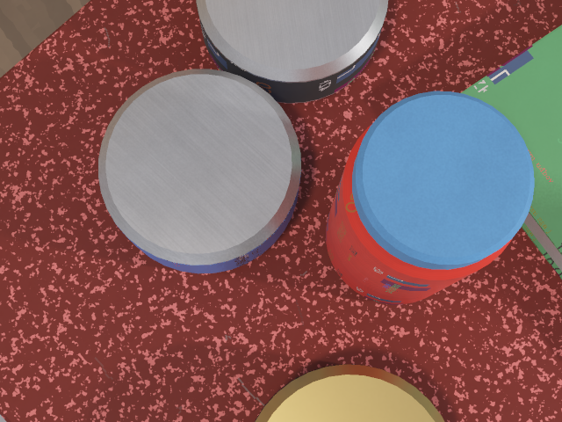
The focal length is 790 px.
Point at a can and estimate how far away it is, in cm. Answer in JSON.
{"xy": [200, 170], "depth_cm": 32.5}
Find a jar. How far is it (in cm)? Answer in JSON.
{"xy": [428, 197], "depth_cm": 24.3}
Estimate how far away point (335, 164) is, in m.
0.362
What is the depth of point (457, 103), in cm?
25.0
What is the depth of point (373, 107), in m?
0.368
